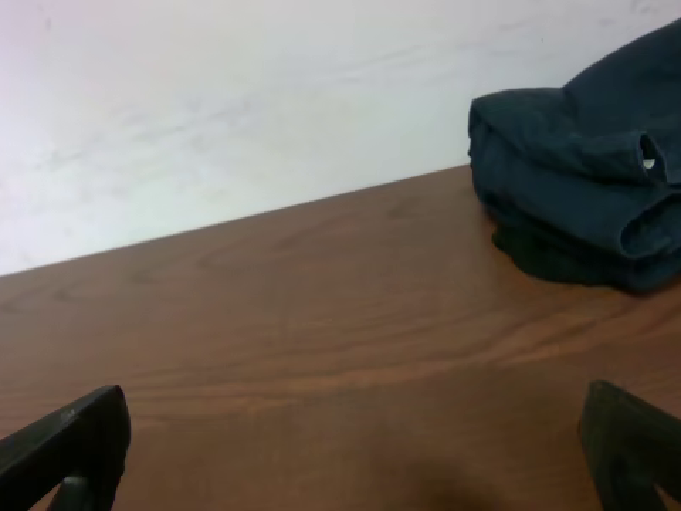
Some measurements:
[request] Question for the scene: gripper goes 10 inches ahead in its facing direction — is the navy garment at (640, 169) still beyond it?
Options: Yes | No
[reply] No
[request] What lateral offset do the fingertips have to make up to be aligned with the navy garment?
Options: right by 7.1 inches | left by 7.1 inches
[reply] right by 7.1 inches
